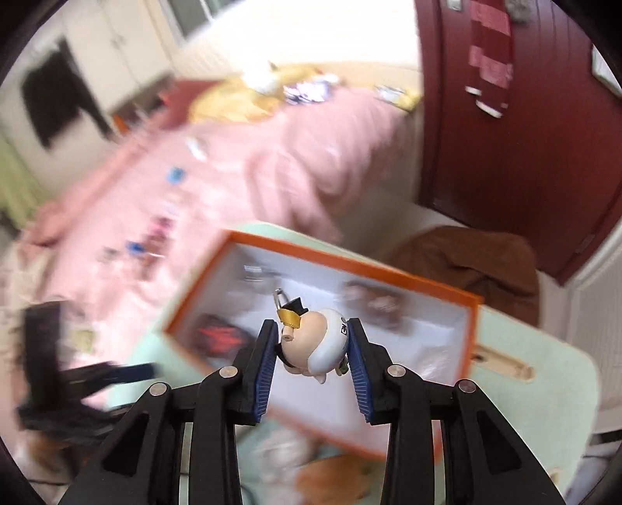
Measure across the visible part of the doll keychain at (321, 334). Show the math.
Actual size ≈ 3.0 cm
Edges: (281, 336), (347, 333)
Size in pixels = √((347 - 281)² + (336 - 333)²) = 66 px
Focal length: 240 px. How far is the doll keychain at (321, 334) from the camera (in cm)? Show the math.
Depth = focal length · actual size / size in pixels = 240 · 3.0 / 66 = 10.9 cm
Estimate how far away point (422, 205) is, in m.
0.947
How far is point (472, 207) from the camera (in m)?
0.754
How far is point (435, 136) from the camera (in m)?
0.650
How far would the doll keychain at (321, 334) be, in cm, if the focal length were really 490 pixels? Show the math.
Depth = focal length · actual size / size in pixels = 490 · 3.0 / 66 = 22.3 cm
